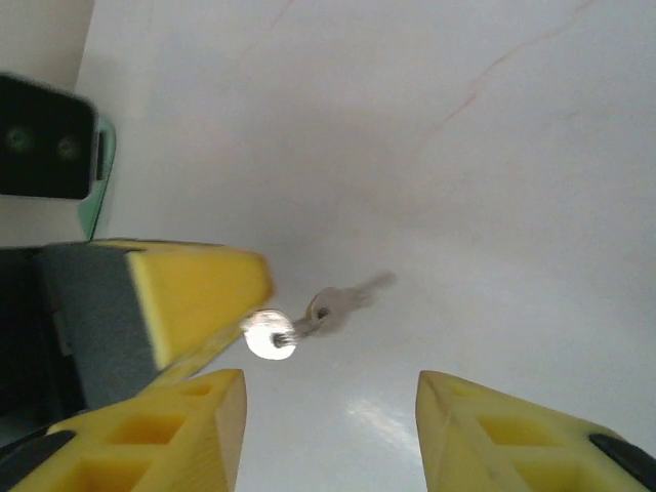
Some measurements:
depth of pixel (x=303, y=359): 23.0cm.
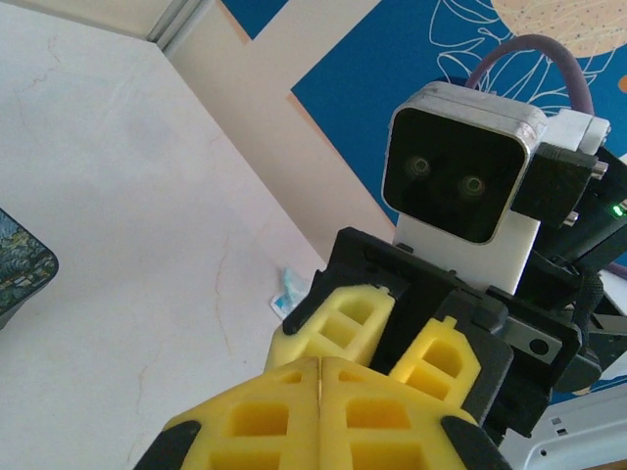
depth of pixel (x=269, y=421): 7.3cm.
